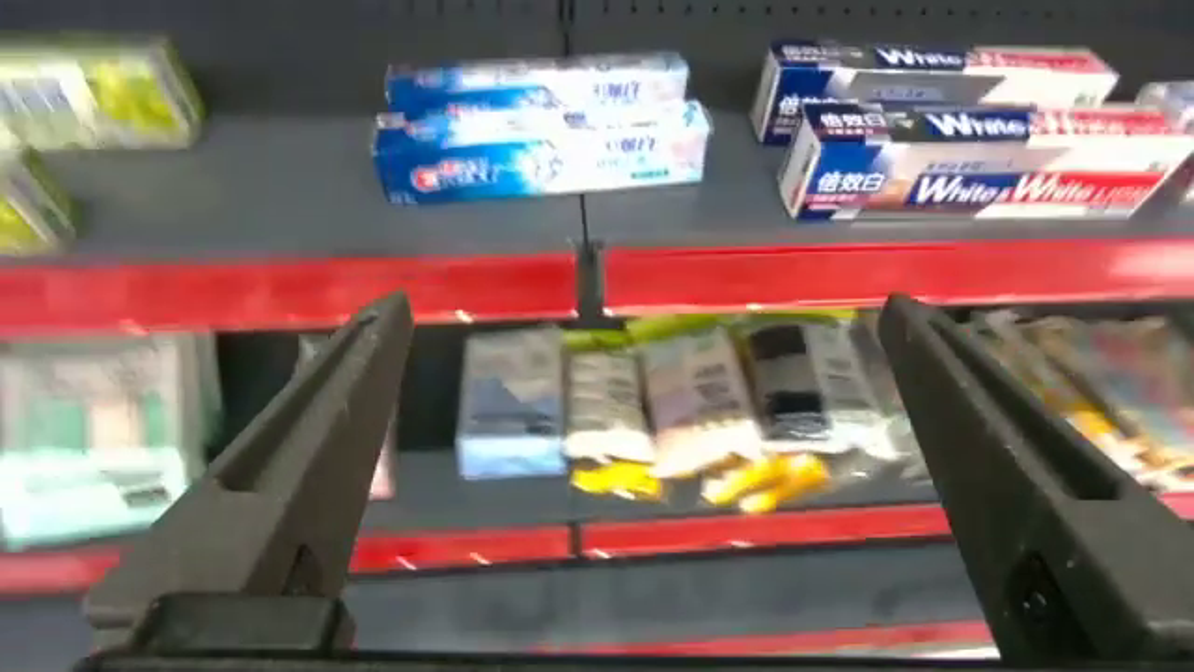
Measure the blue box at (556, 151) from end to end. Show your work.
Physical span ≈ 19.3 cm
Endpoints: (376, 160), (704, 145)
Span in pixels = √((704 − 376)² + (160 − 145)²) = 328 px
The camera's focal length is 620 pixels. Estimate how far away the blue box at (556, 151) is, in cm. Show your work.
Distance from the camera = focal length × physical span / span in pixels = 620 × 19.3 / 328 = 36.5 cm
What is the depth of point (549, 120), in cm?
36.8
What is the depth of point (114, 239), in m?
0.34
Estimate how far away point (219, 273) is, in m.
0.34
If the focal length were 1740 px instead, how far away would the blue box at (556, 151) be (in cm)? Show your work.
Distance from the camera = focal length × physical span / span in pixels = 1740 × 19.3 / 328 = 102.4 cm
